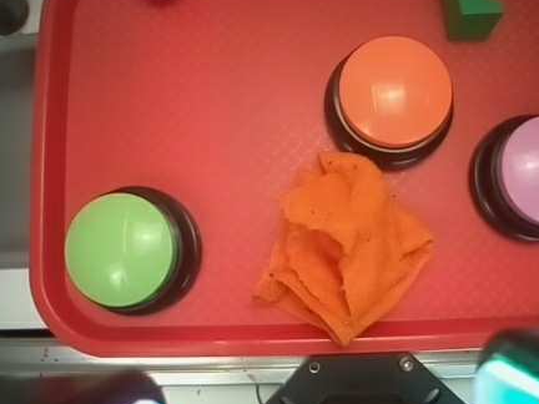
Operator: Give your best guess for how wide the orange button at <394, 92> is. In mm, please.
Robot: roughly 72 mm
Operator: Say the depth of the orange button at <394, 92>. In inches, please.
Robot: roughly 9.8 in
